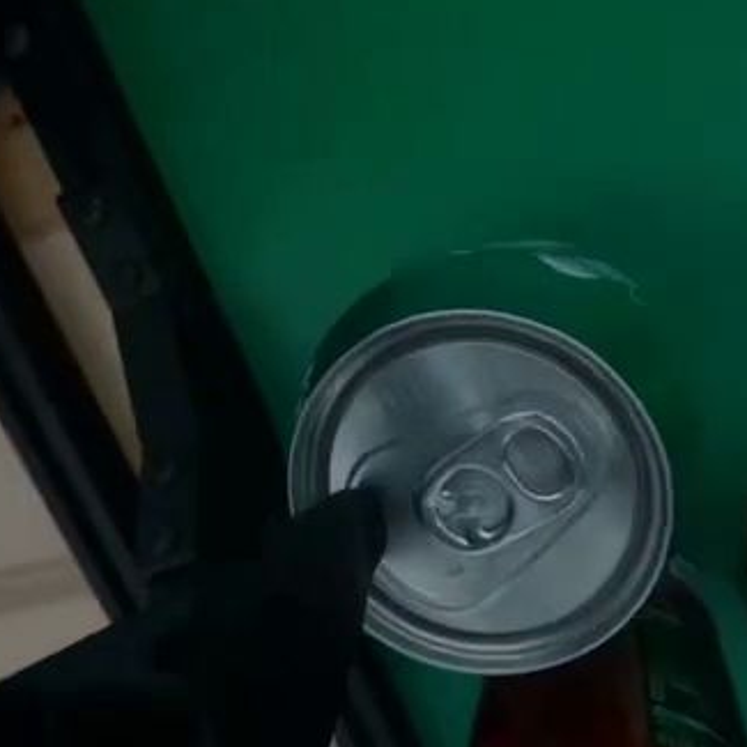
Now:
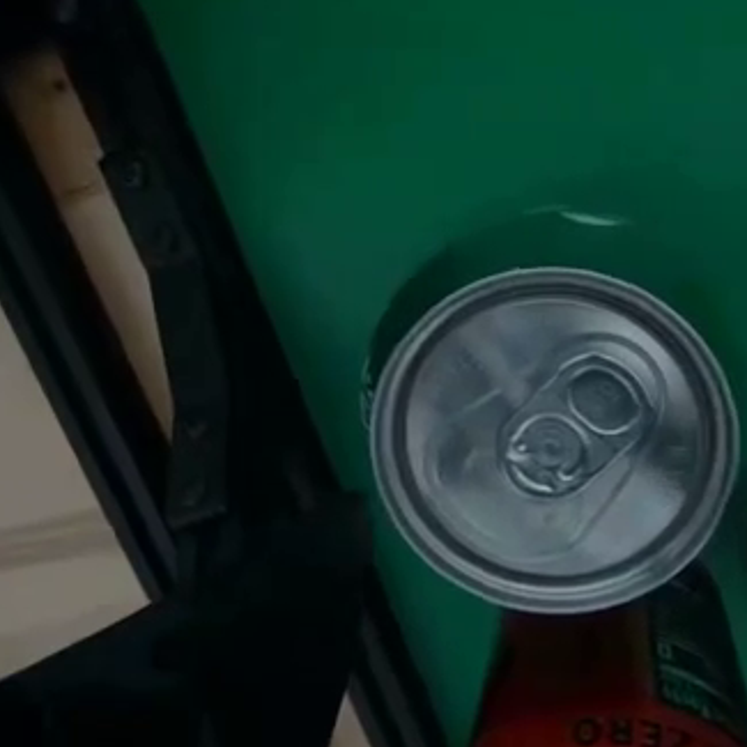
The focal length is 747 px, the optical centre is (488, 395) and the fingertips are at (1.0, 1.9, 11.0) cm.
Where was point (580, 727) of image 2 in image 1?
out of view
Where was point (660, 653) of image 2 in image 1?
[653, 695]
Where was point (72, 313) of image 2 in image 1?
[34, 355]
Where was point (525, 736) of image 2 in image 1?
out of view
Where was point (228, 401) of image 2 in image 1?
[198, 443]
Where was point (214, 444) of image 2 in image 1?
[184, 489]
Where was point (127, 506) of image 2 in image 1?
[98, 553]
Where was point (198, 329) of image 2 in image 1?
[165, 370]
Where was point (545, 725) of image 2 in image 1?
out of view
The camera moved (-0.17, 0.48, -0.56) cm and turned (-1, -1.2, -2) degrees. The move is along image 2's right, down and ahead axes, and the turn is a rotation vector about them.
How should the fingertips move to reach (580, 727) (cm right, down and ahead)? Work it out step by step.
In image 1: out of view, so can't triangulate
Depth ~ 13.8 cm
Right of the camera = (x - centre x) * depth / focal length = (580 - 488) * 13.8 / 747 = 1.7 cm
Down from the camera = (y - centre y) * depth / focal length = (727 - 395) * 13.8 / 747 = 6.1 cm
Offset = (right, down, depth) - fingertips = (1.7, 6.1, 13.8) - (1.0, 1.9, 11.0) = (0.7, 4.2, 2.8) cm
Would the fingertips close on that exact spot? no
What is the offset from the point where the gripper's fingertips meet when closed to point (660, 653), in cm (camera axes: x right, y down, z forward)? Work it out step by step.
In image 1: (653, 695)
Lens distortion: small
Without the rotation = (653, 695) rotated by (1, 1.2, 2) degrees = (658, 687)
Disparity in y = 687 - 653 = 34 px
Pixels from centre = 687 - 395 = 292 px
Depth = (focal length * move down - pixels from centre * move ahead) / disparity = (747 * 0.48 - 292 * (-0.56)) / 34 = (358.56 - (-163.52)) / 34 = 522.08 / 34 = 15.4 cm
Right of the camera = (x - centre x) * depth / focal length = (660 - 488) * 15.4 / 747 = 3.5 cm
Down from the camera = (y - centre y) * depth / focal length = (653 - 395) * 15.4 / 747 = 5.3 cm
Offset = (right, down, depth) - fingertips = (3.5, 5.3, 15.4) - (1.0, 1.9, 11.0) = (2.5, 3.4, 4.4) cm
Would the fingertips close on that exact spot? no
